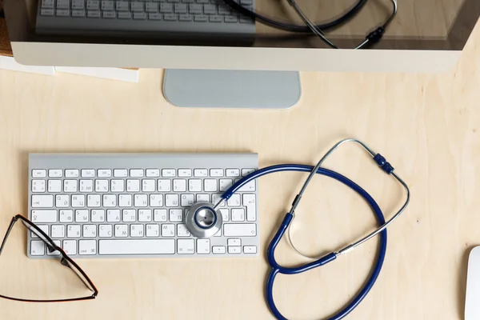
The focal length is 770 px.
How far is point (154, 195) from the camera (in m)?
0.944
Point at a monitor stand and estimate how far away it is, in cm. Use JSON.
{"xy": [232, 88], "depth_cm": 98.4}
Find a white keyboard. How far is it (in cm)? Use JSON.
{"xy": [139, 203], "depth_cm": 94.1}
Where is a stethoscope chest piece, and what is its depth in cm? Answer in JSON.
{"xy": [203, 220], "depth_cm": 93.5}
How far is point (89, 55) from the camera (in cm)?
84.2
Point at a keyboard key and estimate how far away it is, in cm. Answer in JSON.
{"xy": [137, 246], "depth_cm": 93.3}
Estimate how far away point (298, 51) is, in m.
0.841
